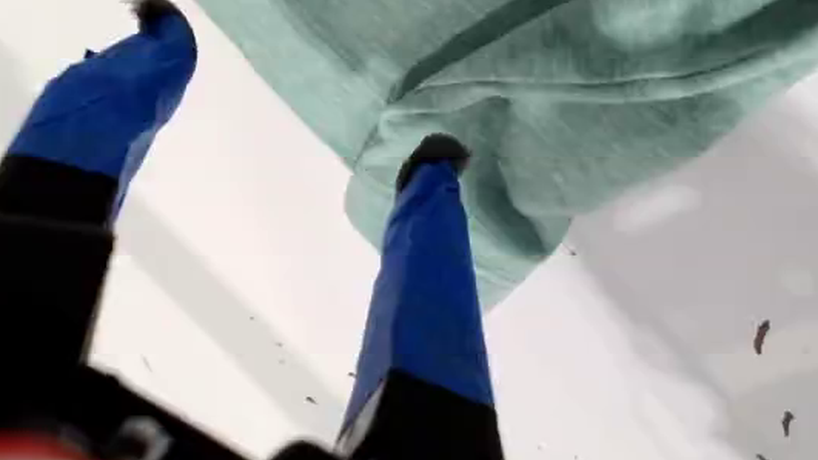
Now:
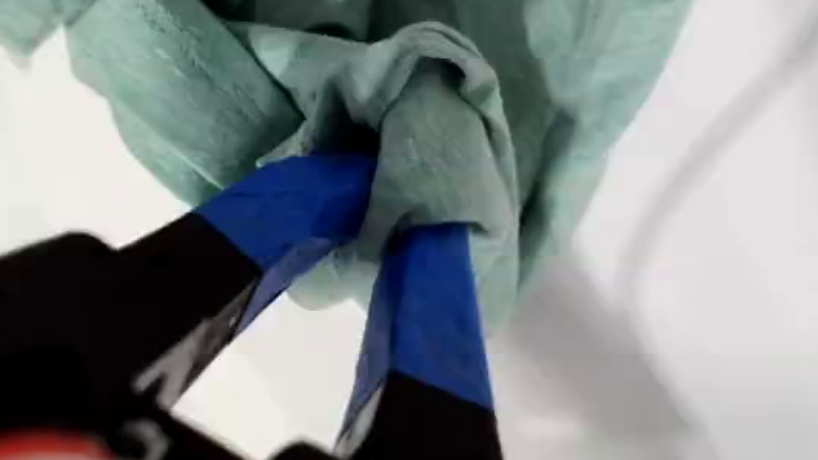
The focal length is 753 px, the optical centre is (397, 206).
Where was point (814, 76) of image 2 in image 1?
out of view
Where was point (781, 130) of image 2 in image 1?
out of view
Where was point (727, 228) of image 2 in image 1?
out of view
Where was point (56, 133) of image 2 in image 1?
out of view
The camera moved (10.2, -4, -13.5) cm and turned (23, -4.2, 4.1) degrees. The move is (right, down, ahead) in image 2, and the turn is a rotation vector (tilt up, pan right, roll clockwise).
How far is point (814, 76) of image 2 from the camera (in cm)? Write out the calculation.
In image 1: out of view, so can't triangulate
Estimated depth: about 16.7 cm
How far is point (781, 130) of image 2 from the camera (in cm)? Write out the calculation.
In image 1: out of view, so can't triangulate
Estimated depth: about 17.3 cm
